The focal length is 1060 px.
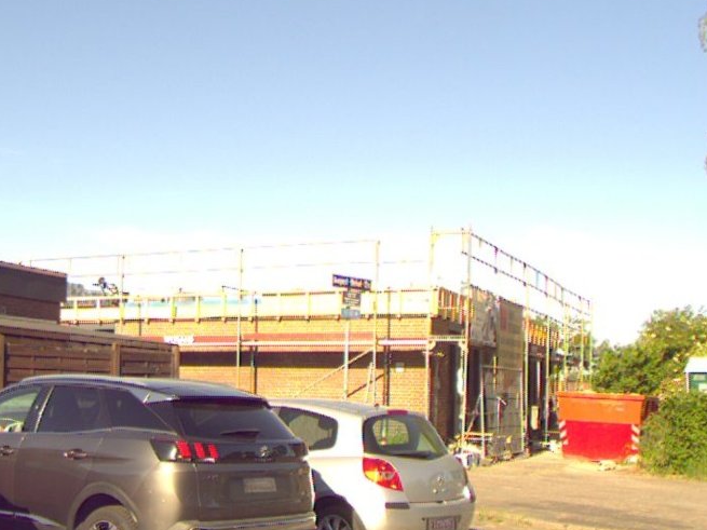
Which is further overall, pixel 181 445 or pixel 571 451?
pixel 571 451

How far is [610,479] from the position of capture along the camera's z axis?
18.3m

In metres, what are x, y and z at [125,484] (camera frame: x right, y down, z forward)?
(-1.59, 1.48, 7.32)

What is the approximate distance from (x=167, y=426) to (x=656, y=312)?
135 feet

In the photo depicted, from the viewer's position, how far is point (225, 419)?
7.78 metres

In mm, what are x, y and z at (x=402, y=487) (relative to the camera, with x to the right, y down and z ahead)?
(418, 1889, 9601)

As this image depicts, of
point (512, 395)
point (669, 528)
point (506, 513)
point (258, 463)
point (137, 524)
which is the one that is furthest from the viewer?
point (512, 395)

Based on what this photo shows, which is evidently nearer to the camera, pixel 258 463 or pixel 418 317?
pixel 258 463

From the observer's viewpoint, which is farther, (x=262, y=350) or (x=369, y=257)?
(x=262, y=350)

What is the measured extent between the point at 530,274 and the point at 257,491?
2170 cm

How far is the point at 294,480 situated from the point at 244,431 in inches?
25.1

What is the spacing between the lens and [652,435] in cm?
2219

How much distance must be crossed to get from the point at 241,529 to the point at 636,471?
13.9 m

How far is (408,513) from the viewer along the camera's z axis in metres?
9.57

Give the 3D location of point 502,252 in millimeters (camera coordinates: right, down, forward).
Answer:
(3245, -224, 26003)

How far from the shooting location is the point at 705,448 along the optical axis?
21.2 metres

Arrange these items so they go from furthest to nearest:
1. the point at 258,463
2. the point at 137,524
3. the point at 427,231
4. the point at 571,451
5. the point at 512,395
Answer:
1. the point at 512,395
2. the point at 571,451
3. the point at 427,231
4. the point at 258,463
5. the point at 137,524

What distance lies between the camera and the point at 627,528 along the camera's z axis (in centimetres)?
1289

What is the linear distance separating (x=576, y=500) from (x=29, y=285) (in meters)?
10.5

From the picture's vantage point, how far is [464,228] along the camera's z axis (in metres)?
21.9

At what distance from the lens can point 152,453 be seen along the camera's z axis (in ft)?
24.1

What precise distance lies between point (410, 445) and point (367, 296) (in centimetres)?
1273

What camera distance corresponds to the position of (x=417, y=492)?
32.2ft
